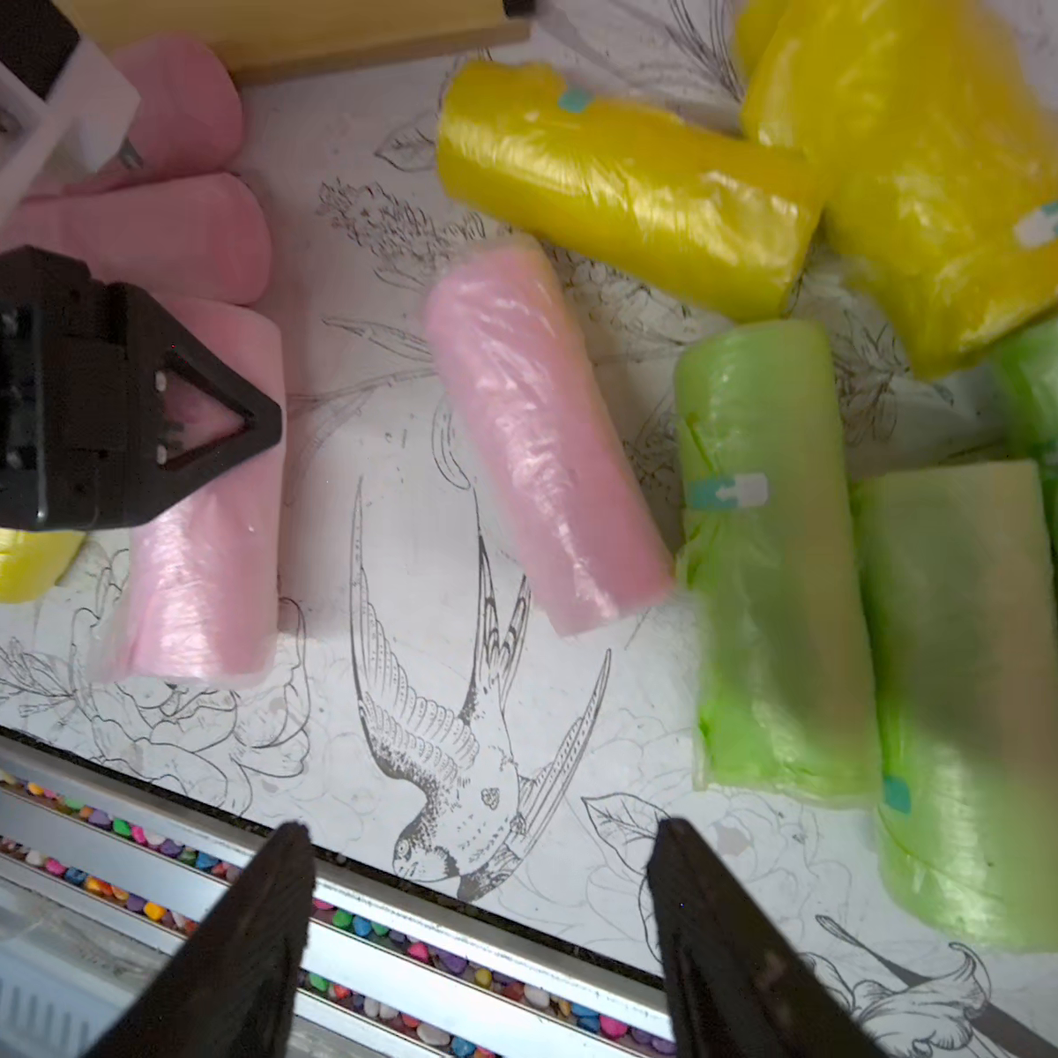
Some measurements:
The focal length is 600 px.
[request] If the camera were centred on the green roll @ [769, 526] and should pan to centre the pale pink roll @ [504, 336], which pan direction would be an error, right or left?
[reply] right
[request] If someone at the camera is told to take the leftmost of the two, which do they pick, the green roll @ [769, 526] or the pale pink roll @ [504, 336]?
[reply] the pale pink roll
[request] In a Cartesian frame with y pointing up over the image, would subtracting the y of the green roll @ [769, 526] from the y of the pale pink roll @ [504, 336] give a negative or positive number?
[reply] positive
